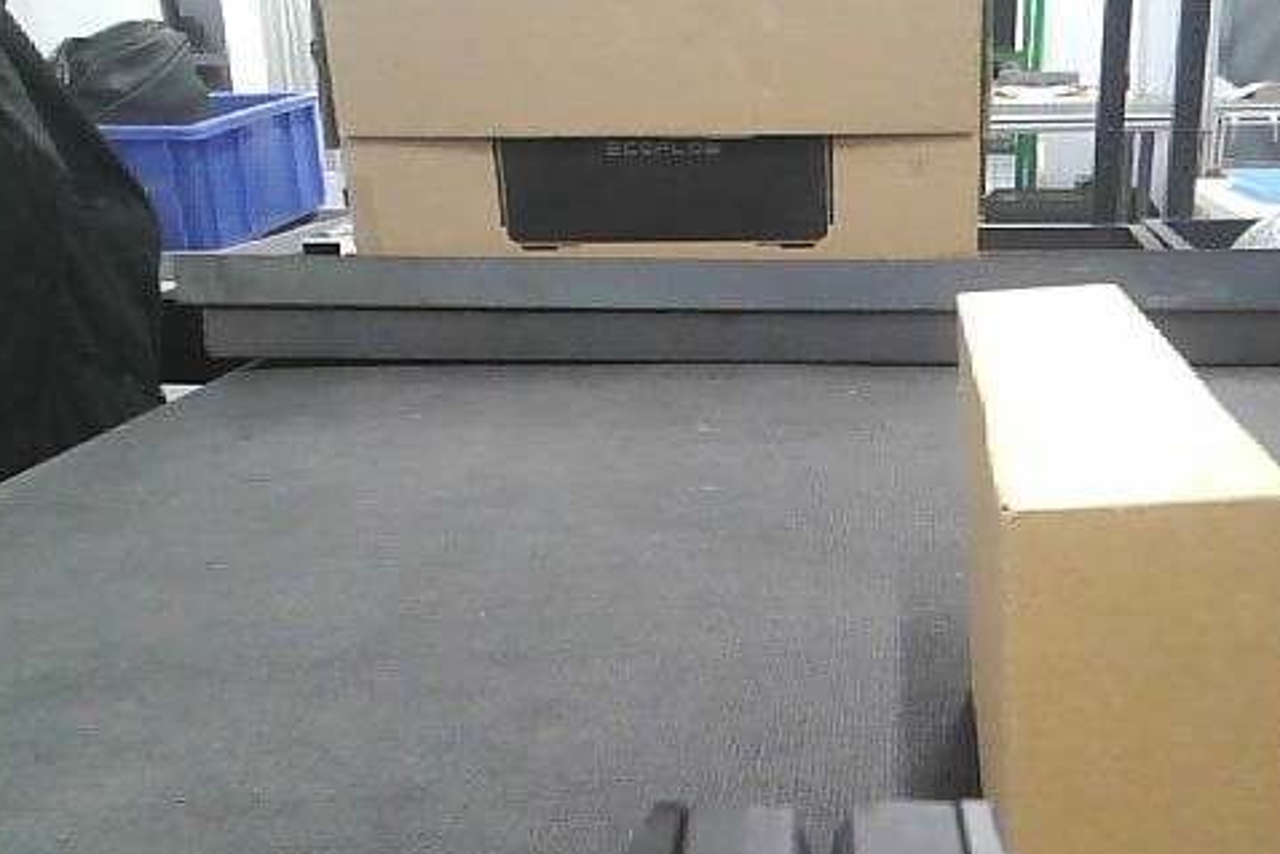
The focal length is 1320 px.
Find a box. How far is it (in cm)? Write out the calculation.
Pixel: (769, 92)
Edge pixels: (336, 96), (984, 96)
Span in the image = 984 - 336 = 648 px
True span: about 45.7 cm
Distance from the camera = focal length * true span / span in the image = 1320 * 45.7 / 648 = 93.1 cm
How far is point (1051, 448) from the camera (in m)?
0.278
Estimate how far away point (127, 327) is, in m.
1.068
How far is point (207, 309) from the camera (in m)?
0.978
